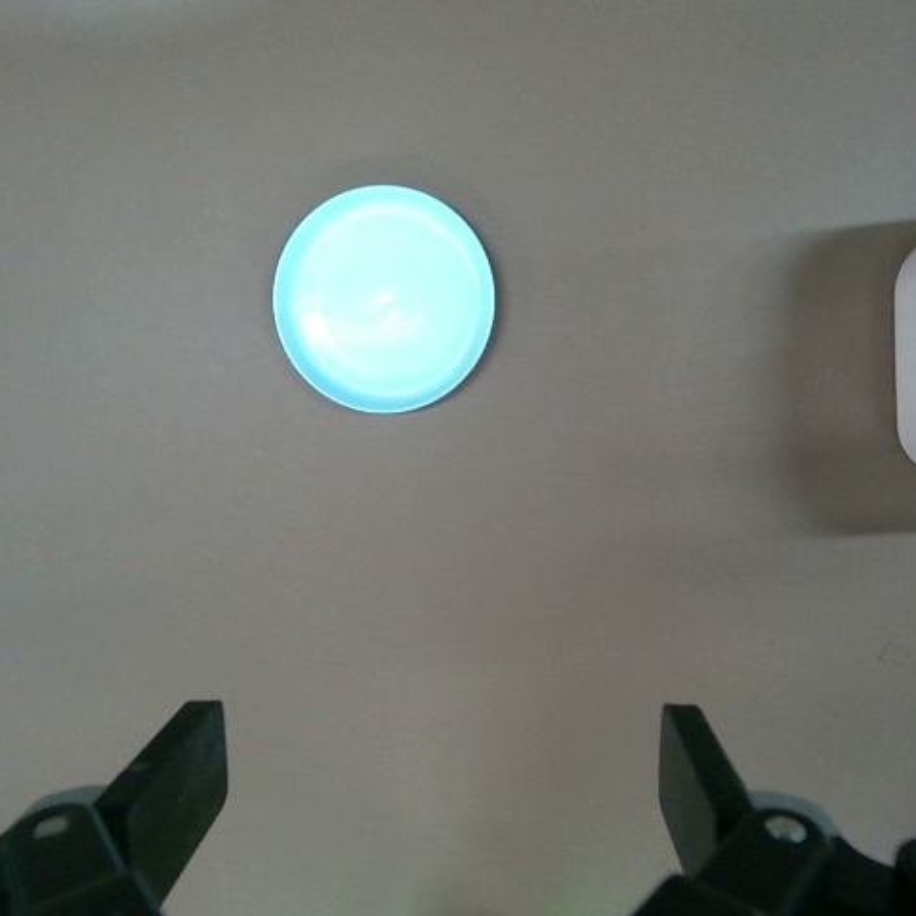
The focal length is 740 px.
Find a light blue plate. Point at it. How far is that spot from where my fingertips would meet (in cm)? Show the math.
Where the fingertips would meet: pixel (442, 745), depth ~ 16.4 cm
Light blue plate: pixel (382, 275), depth ~ 62.1 cm
Ahead = object depth - fingertip depth = 62.1 - 16.4 = 45.7 cm
Right of the fingertips ~ -7.9 cm
Down from the fingertips ~ -22.2 cm
Total distance = sqrt(ahead**2 + right**2 + down**2) = sqrt(45.7**2 + (-7.9)**2 + (-22.2)**2) = 51.4 cm
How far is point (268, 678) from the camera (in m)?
0.682
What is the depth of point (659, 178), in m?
0.606
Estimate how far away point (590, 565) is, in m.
0.652
